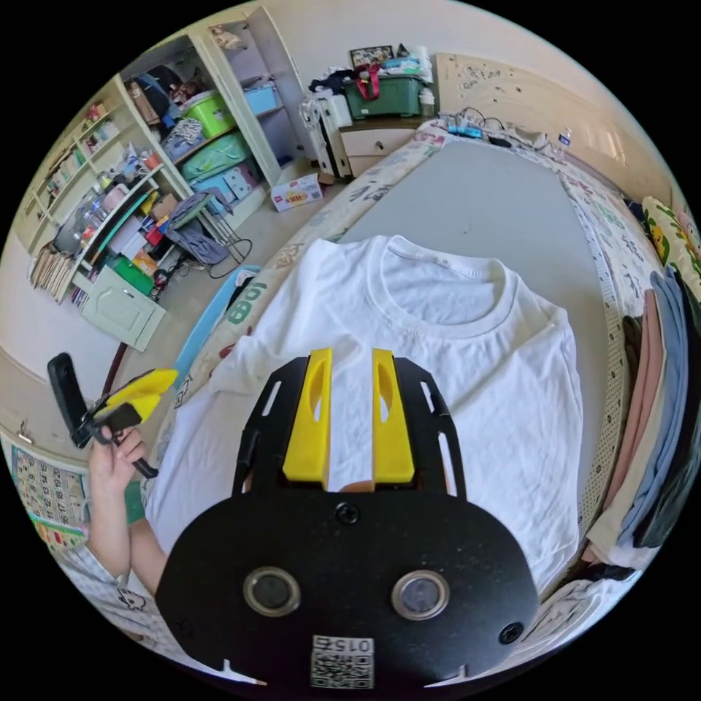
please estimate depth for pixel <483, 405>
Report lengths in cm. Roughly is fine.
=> about 25 cm
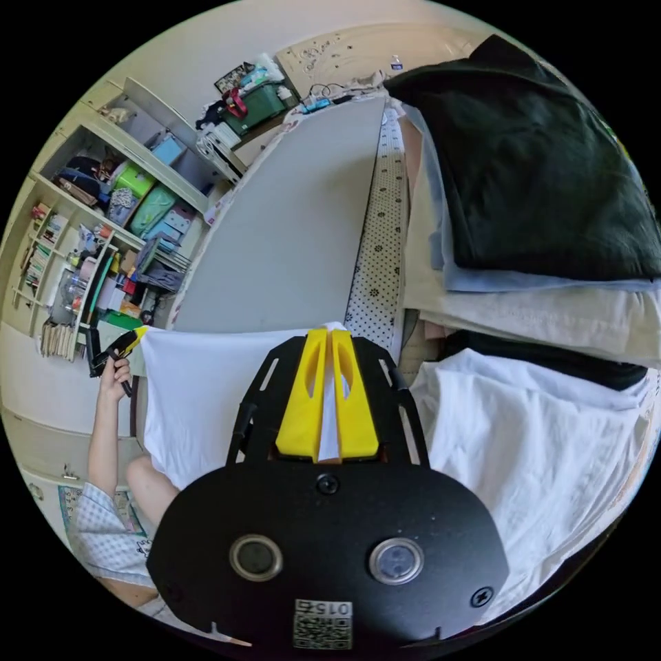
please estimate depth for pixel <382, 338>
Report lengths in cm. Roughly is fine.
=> about 25 cm
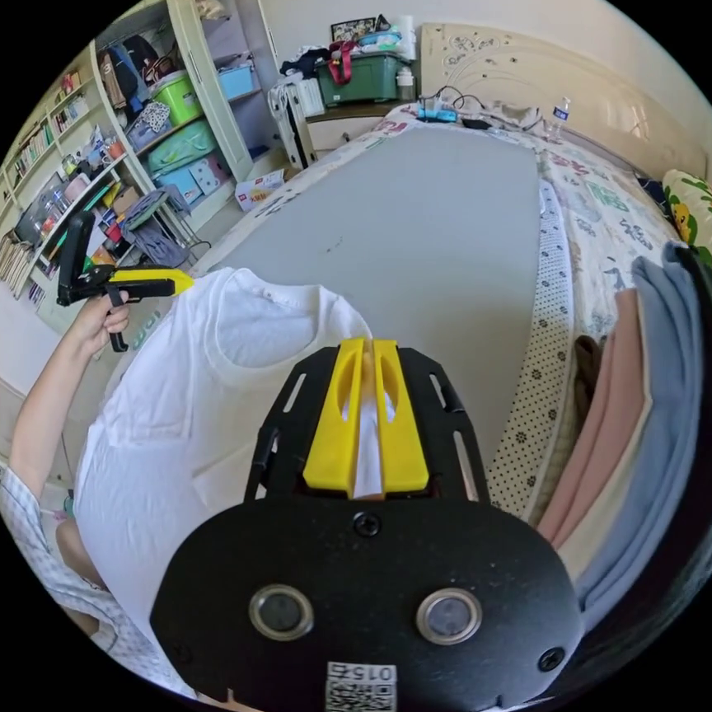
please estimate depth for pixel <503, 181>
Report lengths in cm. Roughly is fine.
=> about 47 cm
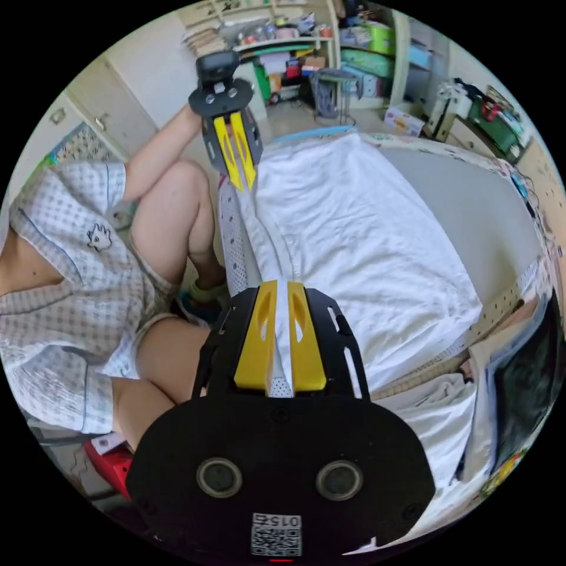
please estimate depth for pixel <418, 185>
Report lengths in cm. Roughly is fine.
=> about 36 cm
